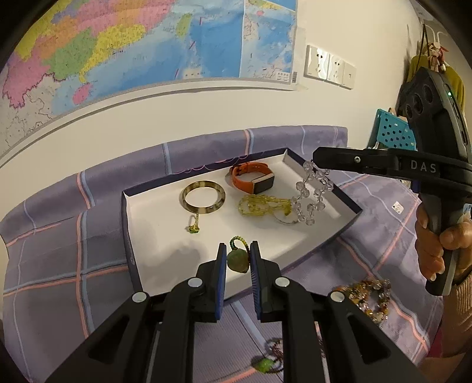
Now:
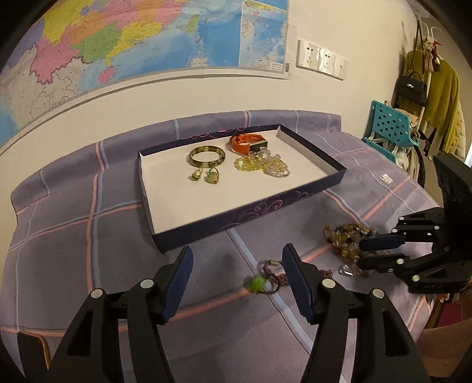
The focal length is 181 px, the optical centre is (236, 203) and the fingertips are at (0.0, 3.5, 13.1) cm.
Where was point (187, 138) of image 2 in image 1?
[179, 173]
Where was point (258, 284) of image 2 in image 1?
[267, 365]
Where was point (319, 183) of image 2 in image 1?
[335, 235]
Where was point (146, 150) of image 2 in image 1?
[132, 189]
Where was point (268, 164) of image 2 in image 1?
[277, 207]
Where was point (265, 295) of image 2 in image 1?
[274, 373]
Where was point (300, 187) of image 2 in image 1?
[315, 249]
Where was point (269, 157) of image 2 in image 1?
[277, 199]
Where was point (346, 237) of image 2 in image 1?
[358, 299]
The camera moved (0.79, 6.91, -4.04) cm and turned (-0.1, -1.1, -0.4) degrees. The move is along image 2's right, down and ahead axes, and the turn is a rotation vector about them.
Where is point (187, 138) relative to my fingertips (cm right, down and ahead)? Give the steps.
In image 1: (179, 173)
Lens distortion: too large to triangulate
Depth ~ 29.7 cm
Right of the camera ~ -8.7 cm
Down from the camera ~ -11.5 cm
From the fingertips = (right, down, depth) - fingertips = (-8.7, -11.5, 29.7) - (0.0, 3.5, 13.1) = (-8.7, -15.0, 16.6) cm
If I closed now, would that point be between the fingertips? no
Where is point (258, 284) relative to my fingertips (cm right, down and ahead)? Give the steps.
In image 1: (267, 365)
Lens distortion: too large to triangulate
Depth ~ 14.9 cm
Right of the camera ~ 1.9 cm
Down from the camera ~ 7.3 cm
From the fingertips = (right, down, depth) - fingertips = (1.9, 7.3, 14.9) - (0.0, 3.5, 13.1) = (1.9, 3.8, 1.8) cm
If I closed now, would that point be between the fingertips? no
